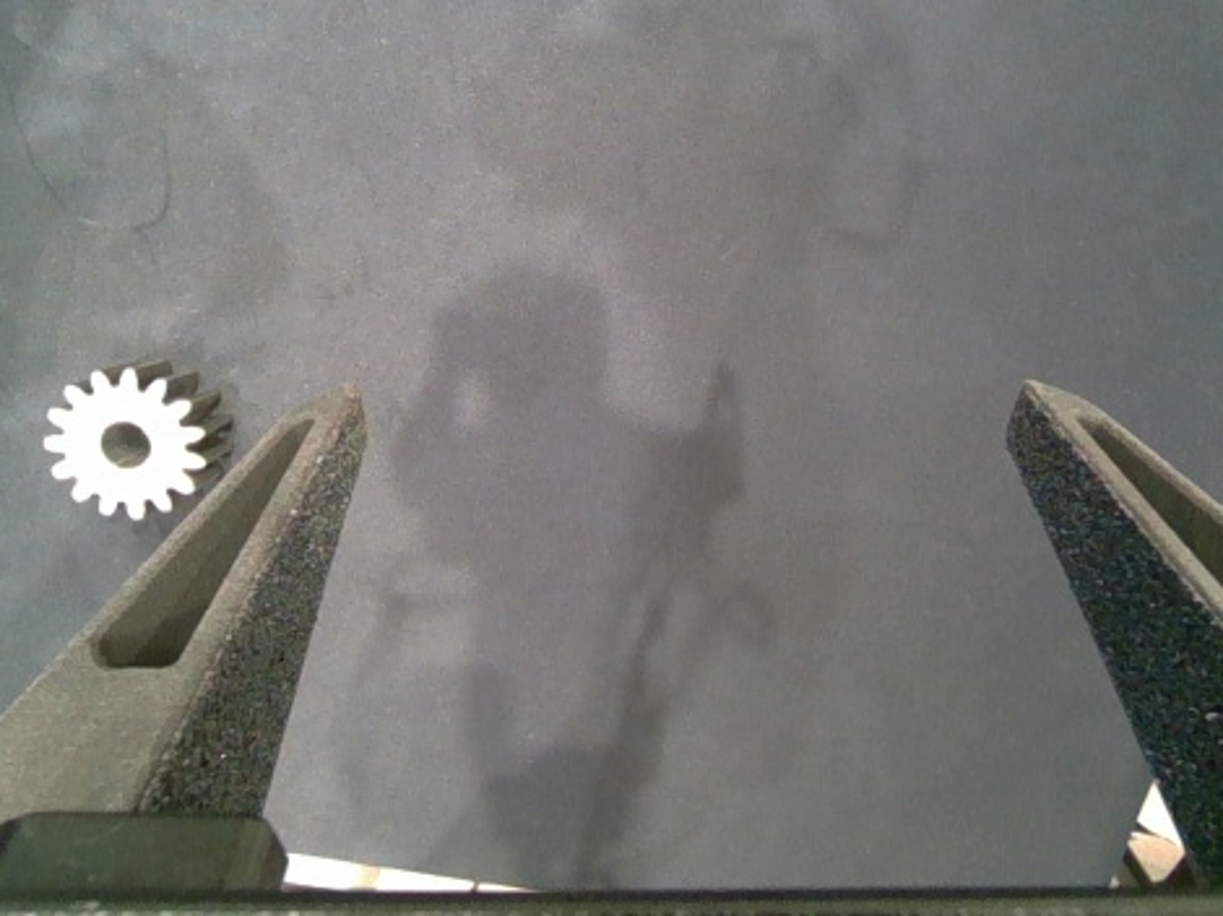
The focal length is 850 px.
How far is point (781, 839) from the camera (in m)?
0.369
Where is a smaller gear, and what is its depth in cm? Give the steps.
Pixel: (139, 443)
Endpoints: (120, 368), (159, 511)
Size in the image = sqrt((159 - 120)^2 + (511 - 368)^2) = 148 px
Real size ≈ 4.9 cm
Distance from the camera = focal length * real size / size in the image = 850 * 4.9 / 148 = 28.1 cm
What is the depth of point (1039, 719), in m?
0.372
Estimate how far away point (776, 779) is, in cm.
36.3
